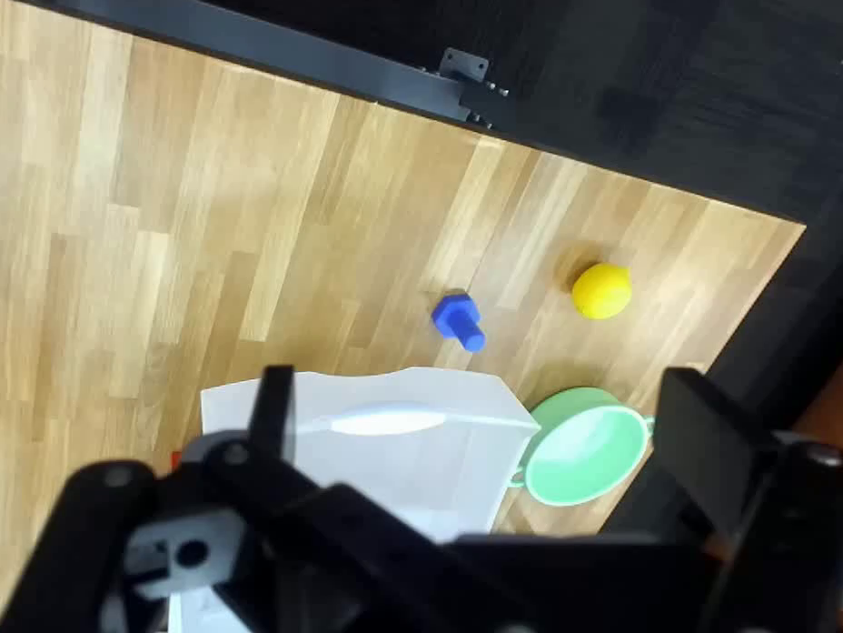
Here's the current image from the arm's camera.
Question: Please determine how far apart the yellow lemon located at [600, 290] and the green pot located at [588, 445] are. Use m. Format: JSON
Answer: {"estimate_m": 0.270}

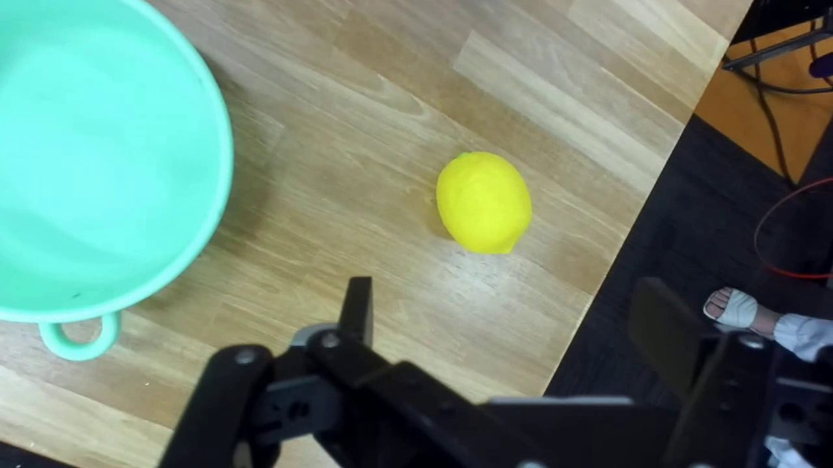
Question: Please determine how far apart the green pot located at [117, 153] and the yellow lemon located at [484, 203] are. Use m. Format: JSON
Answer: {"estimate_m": 0.199}

